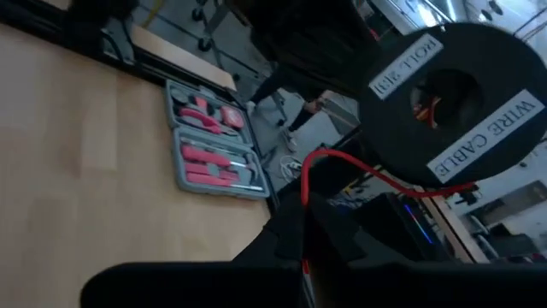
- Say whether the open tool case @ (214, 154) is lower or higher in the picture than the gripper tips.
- higher
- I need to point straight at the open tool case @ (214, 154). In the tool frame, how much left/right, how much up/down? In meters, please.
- 0.129 meters to the left / 0.131 meters down
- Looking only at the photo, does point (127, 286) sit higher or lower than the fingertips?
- lower
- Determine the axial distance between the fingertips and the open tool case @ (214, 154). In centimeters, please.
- 40.8 centimeters
